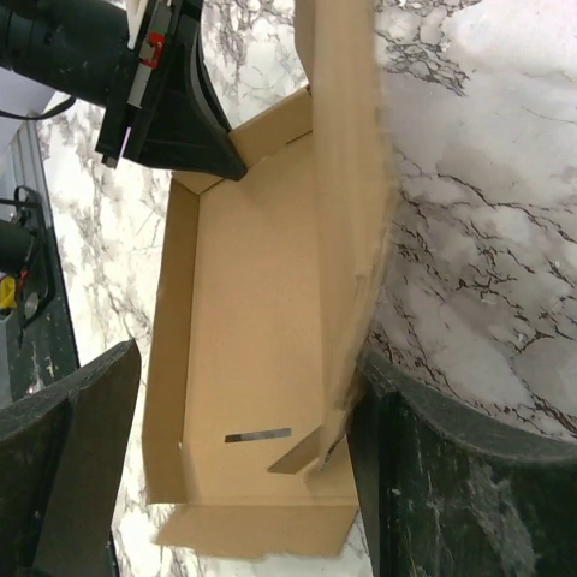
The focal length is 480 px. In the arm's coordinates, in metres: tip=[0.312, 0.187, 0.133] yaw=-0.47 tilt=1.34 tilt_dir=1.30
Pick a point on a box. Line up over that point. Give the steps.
Box: at (274, 255)
Going straight down, the gripper lands at: (399, 394)
Offset right in the picture ≈ -0.072 m
Offset up in the picture ≈ 0.099 m
Picture right, in the arm's axes = (cos(yaw), sin(yaw)) = (cos(-0.47), sin(-0.47)) = (0.892, -0.453)
Picture up, in the arm's axes = (-sin(yaw), cos(yaw)) = (0.453, 0.892)
Move = offset right × picture right + offset up × picture up = -0.072 × (0.892, -0.453) + 0.099 × (0.453, 0.892) = (-0.019, 0.121) m
New position = tip + move = (0.312, 0.187) + (-0.019, 0.121) = (0.293, 0.308) m
Length of the move = √((-0.019)² + 0.121²) = 0.122 m
Lined up before moving (within 0.02 m)? 0.122 ≥ 0.02, so no
